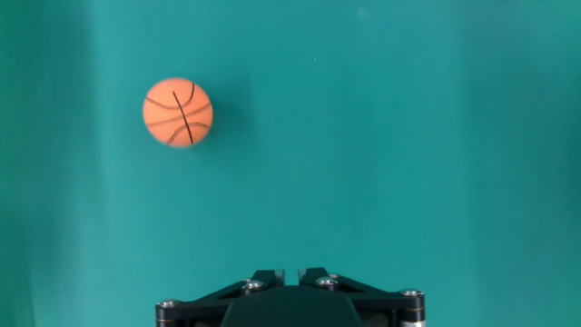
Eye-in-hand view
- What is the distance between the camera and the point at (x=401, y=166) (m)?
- From where the picture was taken, the point at (x=401, y=166) is about 0.403 m away.
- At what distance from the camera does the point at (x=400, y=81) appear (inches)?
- The depth of the point at (x=400, y=81) is 15.8 in.
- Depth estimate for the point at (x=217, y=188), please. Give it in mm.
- Seen from the camera, the point at (x=217, y=188) lies at a depth of 412 mm.
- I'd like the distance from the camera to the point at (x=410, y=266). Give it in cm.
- From the lens, the point at (x=410, y=266) is about 40.3 cm away.
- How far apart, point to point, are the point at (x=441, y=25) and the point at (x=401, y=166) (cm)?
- The distance separating the point at (x=441, y=25) and the point at (x=401, y=166) is roughly 14.2 cm.
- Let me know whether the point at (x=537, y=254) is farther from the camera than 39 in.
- no
